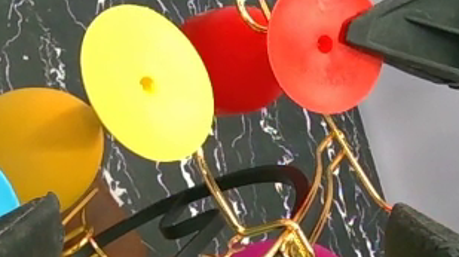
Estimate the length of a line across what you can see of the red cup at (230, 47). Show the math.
True size ≈ 7.6 cm
Edges: (215, 9), (255, 110)
Apparent size = √((255 - 215)² + (110 - 9)²) = 109 px
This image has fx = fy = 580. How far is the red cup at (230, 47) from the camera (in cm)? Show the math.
Depth = focal length · true size / apparent size = 580 · 7.6 / 109 = 40.4 cm
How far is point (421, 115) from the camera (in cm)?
90.4
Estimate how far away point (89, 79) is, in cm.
24.2
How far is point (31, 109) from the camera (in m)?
0.301
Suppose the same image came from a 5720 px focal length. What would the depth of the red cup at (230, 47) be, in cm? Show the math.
Depth = focal length · true size / apparent size = 5720 · 7.6 / 109 = 398.8 cm
